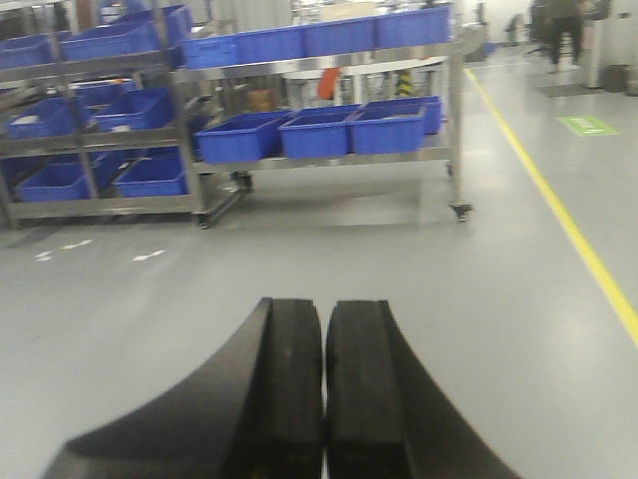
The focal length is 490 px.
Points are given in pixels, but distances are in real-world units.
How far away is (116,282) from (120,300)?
19.0 centimetres

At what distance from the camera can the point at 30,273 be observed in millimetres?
2569

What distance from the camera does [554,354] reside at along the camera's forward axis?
1.52 metres

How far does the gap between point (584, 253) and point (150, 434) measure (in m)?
2.33

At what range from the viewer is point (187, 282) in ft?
7.45

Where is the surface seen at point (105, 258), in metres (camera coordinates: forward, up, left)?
(2.634, -0.219, 1.077)

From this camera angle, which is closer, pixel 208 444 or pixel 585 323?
pixel 208 444

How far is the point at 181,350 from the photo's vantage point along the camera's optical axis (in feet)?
5.89

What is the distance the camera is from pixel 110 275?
2435mm

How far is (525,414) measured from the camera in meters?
1.32

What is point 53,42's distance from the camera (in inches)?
99.25

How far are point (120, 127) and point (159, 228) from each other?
2.036 feet

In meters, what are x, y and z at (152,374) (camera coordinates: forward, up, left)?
(1.695, -0.536, 0.532)

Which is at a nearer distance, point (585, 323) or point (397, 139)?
point (585, 323)

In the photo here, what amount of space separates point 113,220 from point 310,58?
173.5 cm

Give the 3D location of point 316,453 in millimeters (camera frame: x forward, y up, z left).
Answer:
(79, -38, -1)

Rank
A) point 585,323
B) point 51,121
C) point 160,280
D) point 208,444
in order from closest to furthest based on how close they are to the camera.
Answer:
point 208,444 → point 585,323 → point 160,280 → point 51,121

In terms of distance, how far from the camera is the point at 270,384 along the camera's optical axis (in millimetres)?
90

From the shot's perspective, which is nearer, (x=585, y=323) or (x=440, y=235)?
(x=585, y=323)

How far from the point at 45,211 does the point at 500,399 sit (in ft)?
9.01

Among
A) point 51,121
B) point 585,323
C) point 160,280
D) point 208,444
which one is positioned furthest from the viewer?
point 51,121

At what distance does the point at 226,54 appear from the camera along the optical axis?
237.9cm

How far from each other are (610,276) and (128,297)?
198.1cm
